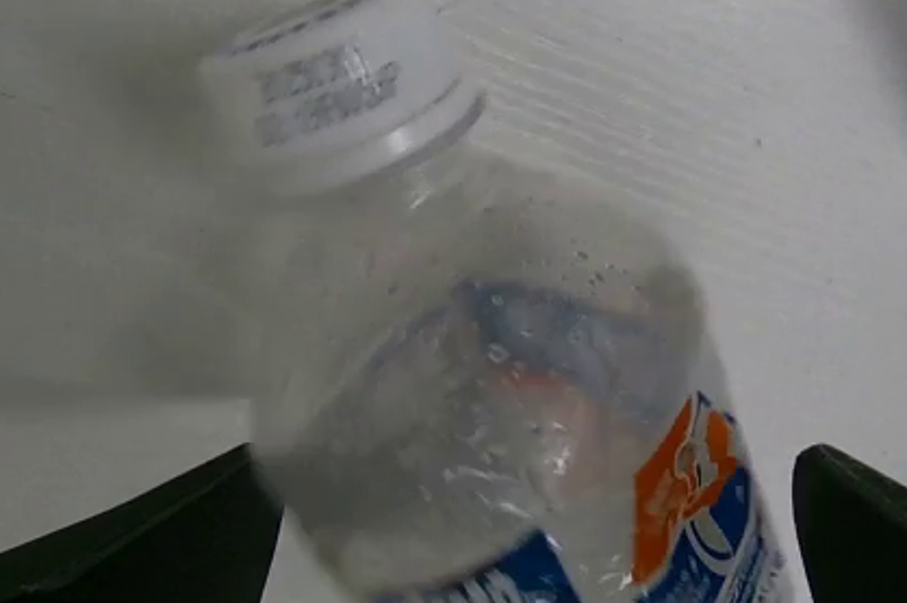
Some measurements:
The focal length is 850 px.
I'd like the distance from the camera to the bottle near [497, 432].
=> About 4.6 in
